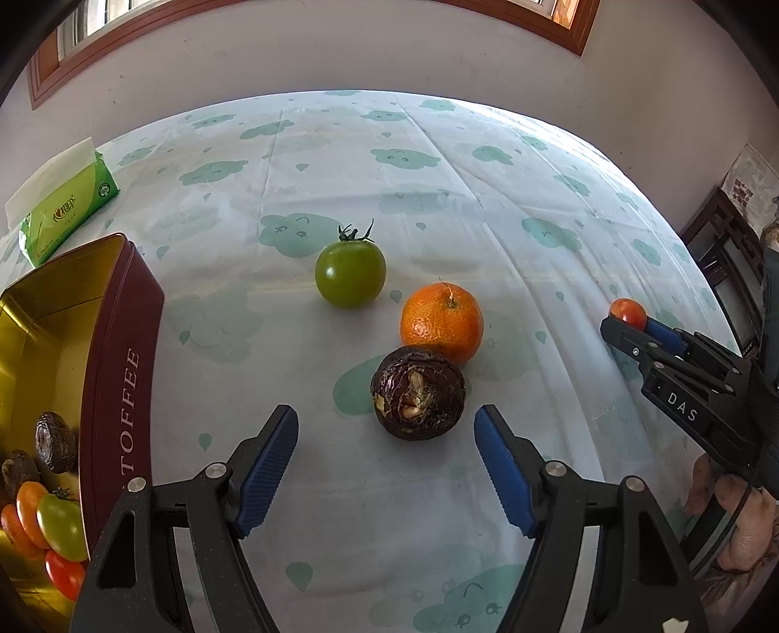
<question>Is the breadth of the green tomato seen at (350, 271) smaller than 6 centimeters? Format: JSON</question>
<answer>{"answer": true}</answer>
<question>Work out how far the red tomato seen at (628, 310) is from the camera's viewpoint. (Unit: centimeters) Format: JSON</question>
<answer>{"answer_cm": 16.0}</answer>
